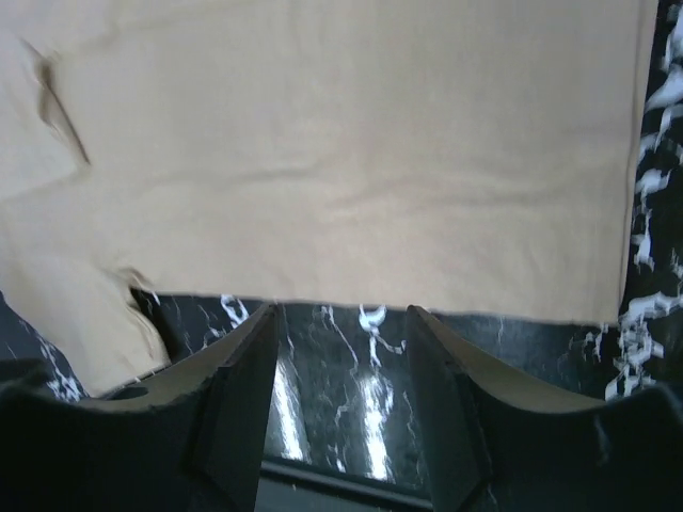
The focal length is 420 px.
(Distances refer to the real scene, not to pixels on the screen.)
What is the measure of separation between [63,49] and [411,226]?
296 millimetres

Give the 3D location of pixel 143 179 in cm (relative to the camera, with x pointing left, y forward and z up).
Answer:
(16.8, 34.5, 6.7)

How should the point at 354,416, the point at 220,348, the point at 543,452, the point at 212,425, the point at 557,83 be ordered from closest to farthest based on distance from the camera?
the point at 543,452 < the point at 212,425 < the point at 220,348 < the point at 557,83 < the point at 354,416

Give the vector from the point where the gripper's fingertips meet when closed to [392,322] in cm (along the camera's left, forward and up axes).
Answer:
(-3.7, 17.2, -2.8)

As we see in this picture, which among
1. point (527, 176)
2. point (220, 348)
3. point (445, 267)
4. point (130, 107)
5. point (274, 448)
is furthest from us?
point (274, 448)

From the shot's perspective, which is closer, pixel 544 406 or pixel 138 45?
pixel 544 406

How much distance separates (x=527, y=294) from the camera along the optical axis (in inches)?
10.78

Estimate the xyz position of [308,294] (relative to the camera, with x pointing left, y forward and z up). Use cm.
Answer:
(2.9, 33.6, -2.7)

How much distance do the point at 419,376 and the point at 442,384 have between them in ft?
0.096

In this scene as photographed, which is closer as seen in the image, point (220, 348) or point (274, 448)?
point (220, 348)

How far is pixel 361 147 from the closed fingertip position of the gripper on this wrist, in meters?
0.155

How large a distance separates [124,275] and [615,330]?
1.349 ft

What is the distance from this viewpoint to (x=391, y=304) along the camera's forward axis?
12.34 inches

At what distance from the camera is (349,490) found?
0.422 m

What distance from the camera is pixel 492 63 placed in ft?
0.748

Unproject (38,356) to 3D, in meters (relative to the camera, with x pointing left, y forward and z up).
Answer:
(0.390, 0.525, -0.122)

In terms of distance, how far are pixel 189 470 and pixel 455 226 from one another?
23.5 centimetres

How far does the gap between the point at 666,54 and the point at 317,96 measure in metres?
0.187

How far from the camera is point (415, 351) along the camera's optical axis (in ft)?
0.433

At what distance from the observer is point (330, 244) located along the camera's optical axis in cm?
31.0

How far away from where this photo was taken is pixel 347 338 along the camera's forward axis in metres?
0.342

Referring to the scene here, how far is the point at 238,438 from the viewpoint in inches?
3.75

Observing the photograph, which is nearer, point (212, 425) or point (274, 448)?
point (212, 425)

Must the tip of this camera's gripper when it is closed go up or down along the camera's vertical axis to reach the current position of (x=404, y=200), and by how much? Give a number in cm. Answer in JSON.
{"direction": "up", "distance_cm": 5.9}

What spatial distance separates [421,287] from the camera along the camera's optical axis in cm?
29.9

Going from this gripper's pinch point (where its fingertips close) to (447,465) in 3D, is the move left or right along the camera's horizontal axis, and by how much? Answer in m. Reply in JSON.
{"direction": "right", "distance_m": 0.025}

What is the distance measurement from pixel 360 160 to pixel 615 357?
21.3cm
